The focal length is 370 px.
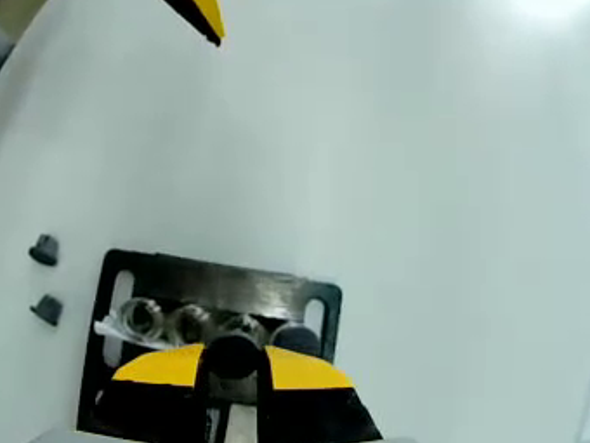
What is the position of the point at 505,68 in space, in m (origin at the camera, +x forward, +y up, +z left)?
(0.295, 0.135, -0.213)

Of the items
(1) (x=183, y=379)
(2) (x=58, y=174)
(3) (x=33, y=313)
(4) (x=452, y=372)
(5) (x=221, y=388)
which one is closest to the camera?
(1) (x=183, y=379)

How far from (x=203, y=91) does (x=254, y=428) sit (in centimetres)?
20.5

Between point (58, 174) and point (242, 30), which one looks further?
point (242, 30)

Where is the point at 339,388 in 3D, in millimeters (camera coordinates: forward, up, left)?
(87, -42, -13)

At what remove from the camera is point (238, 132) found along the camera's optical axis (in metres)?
0.23

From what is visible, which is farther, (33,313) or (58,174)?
(58,174)

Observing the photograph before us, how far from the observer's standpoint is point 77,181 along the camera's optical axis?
7.78 inches

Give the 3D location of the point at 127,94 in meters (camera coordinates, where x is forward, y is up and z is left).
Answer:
(0.216, 0.084, 0.110)

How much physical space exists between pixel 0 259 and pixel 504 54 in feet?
1.50

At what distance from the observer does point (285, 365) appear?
0.317ft

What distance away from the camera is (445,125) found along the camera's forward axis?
260mm

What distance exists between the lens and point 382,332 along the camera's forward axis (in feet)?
0.71

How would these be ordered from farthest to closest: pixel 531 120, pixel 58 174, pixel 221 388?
pixel 531 120, pixel 58 174, pixel 221 388

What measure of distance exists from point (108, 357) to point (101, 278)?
0.151ft

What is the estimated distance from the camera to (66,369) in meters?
0.17

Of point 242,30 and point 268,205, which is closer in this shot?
point 268,205

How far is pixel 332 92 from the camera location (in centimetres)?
24.6

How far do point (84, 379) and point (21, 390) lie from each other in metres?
0.05

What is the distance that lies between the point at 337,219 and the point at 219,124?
9.5 centimetres

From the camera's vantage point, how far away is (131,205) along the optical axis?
20.2cm

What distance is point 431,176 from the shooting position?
0.810 feet

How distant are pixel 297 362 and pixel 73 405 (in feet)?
0.53
